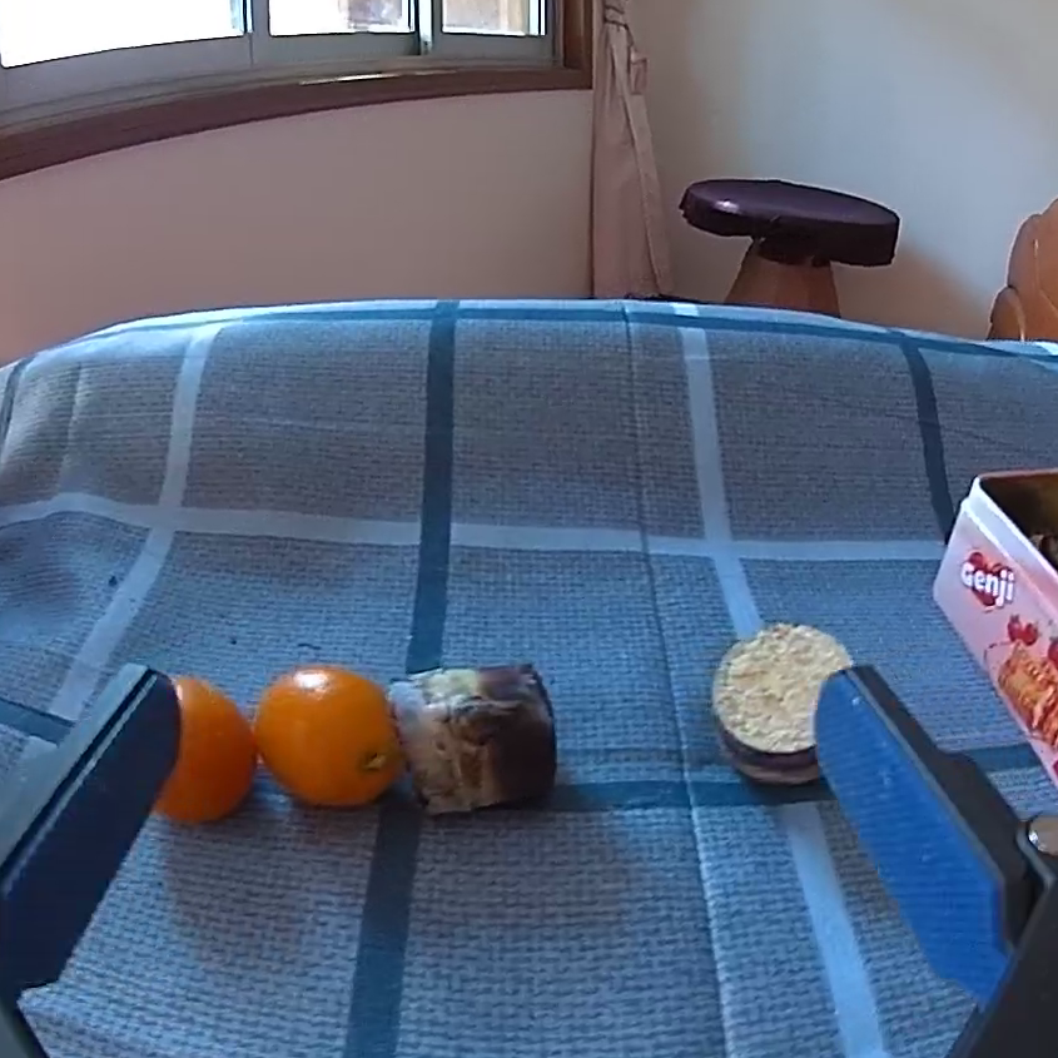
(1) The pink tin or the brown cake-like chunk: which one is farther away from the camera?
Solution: pink tin
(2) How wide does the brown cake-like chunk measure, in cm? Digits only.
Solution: 4
